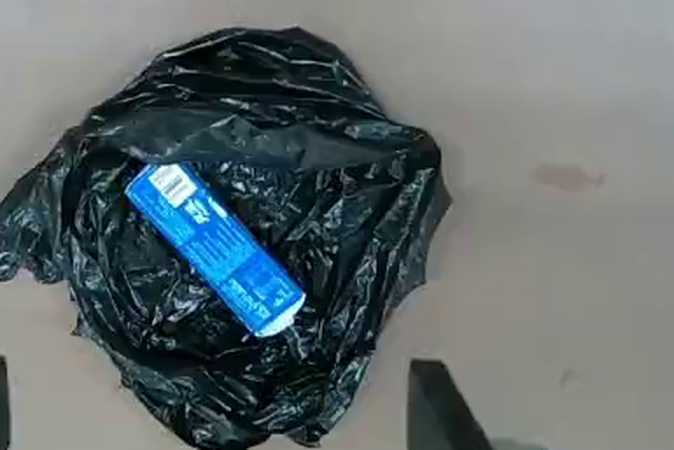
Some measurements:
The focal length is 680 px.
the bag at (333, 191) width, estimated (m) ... 0.332
